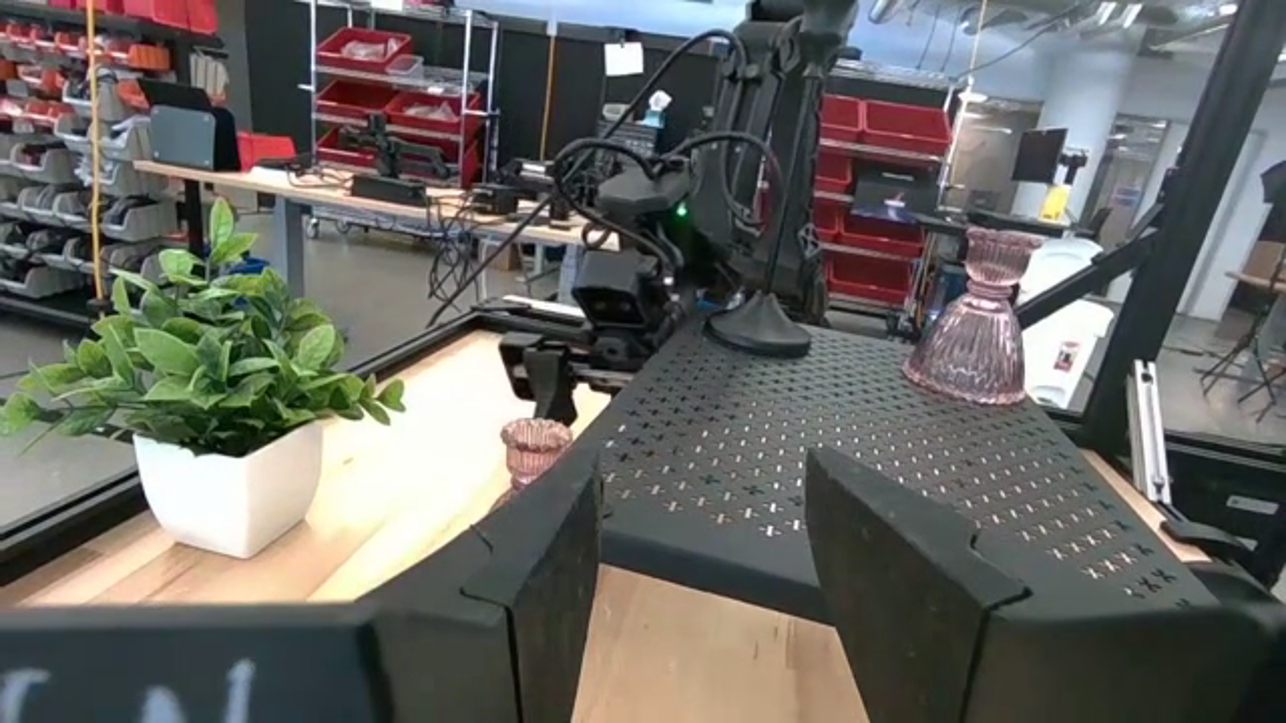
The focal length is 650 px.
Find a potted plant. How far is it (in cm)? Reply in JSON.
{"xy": [203, 372], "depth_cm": 29.6}
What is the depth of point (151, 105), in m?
2.244
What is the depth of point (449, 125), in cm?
472.2
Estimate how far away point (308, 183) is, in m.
2.239
